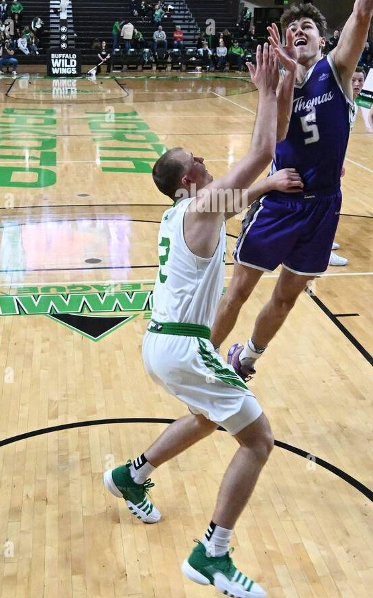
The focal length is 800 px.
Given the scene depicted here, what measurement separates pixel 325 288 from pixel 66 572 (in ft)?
13.3

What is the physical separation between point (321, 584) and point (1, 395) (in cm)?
237

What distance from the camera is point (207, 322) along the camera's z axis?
10.7ft

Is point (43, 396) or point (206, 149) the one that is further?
point (206, 149)

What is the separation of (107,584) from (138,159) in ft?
30.4

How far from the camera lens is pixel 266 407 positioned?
190 inches

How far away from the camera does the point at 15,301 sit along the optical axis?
6494 mm

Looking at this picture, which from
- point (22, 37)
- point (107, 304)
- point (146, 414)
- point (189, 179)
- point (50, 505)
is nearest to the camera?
point (189, 179)

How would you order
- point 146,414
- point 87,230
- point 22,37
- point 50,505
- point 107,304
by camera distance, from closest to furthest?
point 50,505 → point 146,414 → point 107,304 → point 87,230 → point 22,37

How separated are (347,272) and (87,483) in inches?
155

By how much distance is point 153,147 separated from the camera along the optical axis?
1307cm

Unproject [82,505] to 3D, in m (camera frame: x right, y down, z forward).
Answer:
(-0.49, 0.97, 3.91)

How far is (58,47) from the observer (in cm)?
2852

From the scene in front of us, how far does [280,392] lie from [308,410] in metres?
0.26

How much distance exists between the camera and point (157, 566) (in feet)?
11.4

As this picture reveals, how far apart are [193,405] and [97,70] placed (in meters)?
26.0

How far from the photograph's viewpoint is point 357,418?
4.70 meters

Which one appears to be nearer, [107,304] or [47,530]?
[47,530]

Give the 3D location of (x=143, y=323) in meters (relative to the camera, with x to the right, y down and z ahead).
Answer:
(-0.33, 0.18, 6.11)

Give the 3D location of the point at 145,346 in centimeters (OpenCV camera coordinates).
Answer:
(-17, 19, 332)

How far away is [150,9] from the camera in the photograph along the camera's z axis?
107ft

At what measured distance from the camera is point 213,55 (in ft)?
95.9

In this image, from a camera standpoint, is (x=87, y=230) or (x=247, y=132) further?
(x=247, y=132)
